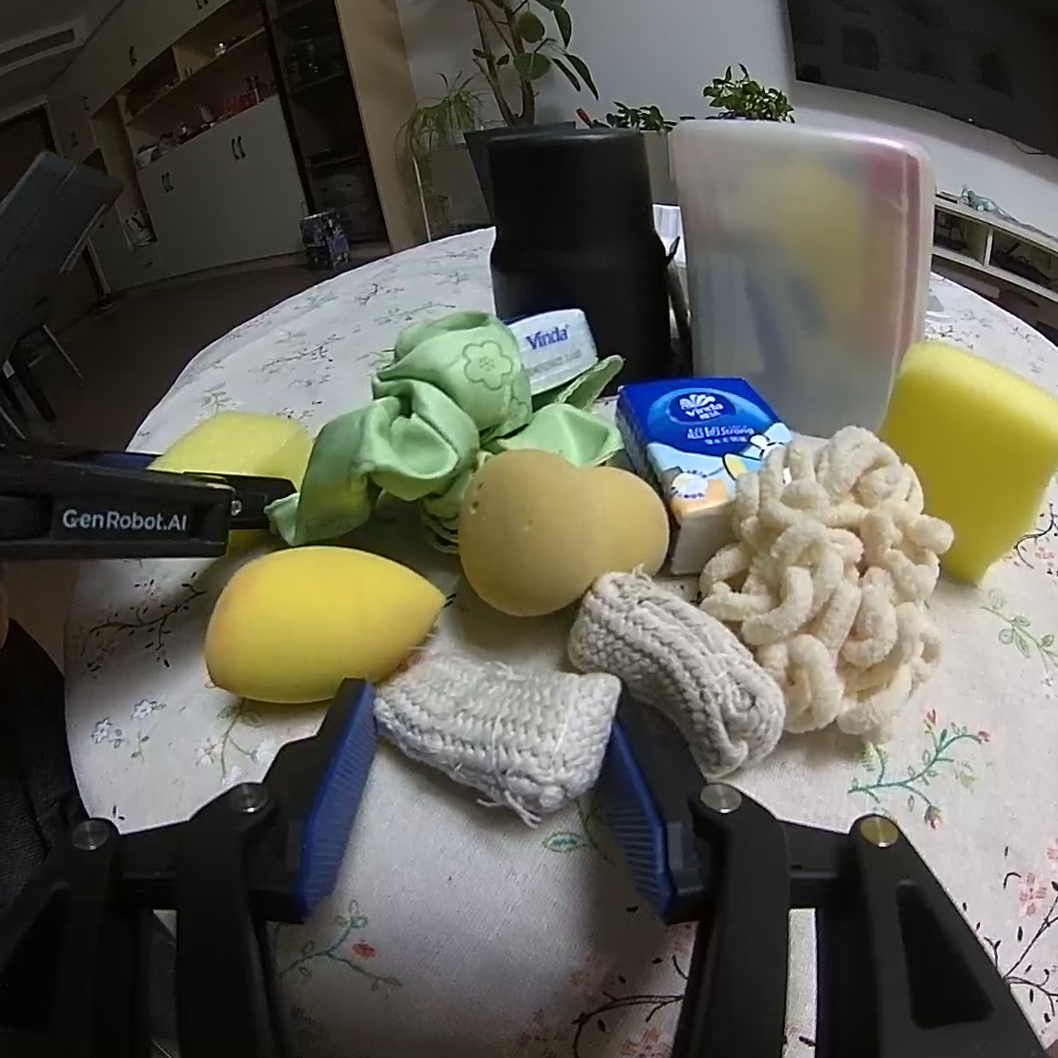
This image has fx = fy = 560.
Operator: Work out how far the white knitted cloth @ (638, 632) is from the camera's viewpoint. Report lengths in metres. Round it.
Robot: Around 0.11 m
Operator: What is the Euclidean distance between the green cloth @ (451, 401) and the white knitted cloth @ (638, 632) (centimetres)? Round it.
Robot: Around 7 cm
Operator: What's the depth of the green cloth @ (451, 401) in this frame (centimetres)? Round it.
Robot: Around 13 cm
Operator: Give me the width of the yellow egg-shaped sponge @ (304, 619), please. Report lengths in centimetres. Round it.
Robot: Around 4 cm
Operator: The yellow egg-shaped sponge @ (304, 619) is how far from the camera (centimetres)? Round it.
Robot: Around 12 cm
